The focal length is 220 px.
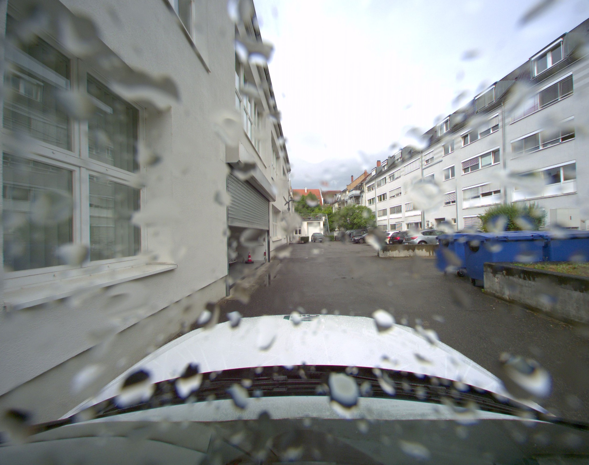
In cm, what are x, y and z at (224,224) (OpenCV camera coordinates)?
(-175, -16, 524)

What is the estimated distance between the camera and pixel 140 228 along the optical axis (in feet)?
10.9

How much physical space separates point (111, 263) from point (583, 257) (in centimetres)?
890

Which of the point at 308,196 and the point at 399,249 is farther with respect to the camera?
the point at 308,196

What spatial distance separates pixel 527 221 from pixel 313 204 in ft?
196

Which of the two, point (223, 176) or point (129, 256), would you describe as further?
point (223, 176)

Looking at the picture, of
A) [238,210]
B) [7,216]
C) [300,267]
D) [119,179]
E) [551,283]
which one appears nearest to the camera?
[7,216]

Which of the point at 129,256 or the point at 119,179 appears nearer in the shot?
the point at 119,179

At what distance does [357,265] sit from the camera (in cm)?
967

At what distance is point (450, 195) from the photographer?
87.2ft

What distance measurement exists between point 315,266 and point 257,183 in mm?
4322

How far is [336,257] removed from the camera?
39.4 ft

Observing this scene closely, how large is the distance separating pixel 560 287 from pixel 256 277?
6920mm

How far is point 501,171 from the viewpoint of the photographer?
20260 mm

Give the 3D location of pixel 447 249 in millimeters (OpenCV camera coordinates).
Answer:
(4774, 575, 7056)

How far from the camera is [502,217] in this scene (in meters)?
15.2

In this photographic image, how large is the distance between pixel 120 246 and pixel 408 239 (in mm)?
17124

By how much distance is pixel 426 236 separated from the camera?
16.0 meters

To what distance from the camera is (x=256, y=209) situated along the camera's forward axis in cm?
874

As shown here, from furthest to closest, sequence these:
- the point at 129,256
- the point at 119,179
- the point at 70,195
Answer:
1. the point at 129,256
2. the point at 119,179
3. the point at 70,195

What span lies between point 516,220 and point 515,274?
48.8 feet

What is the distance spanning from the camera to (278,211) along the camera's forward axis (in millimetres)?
17528

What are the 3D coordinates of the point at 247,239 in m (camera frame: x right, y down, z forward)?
(-2.70, 0.41, 11.60)
